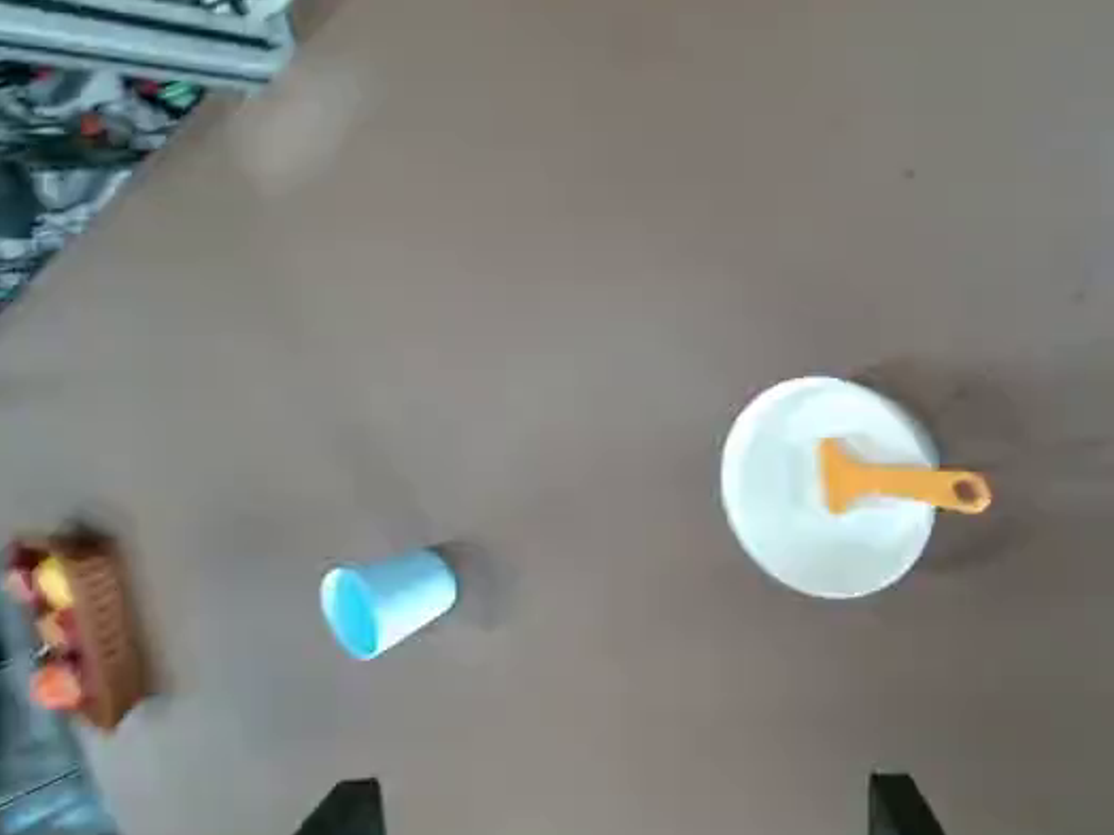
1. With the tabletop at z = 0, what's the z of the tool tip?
32.1 centimetres
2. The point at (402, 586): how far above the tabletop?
5.6 centimetres
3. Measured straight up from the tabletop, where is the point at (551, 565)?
0.0 centimetres
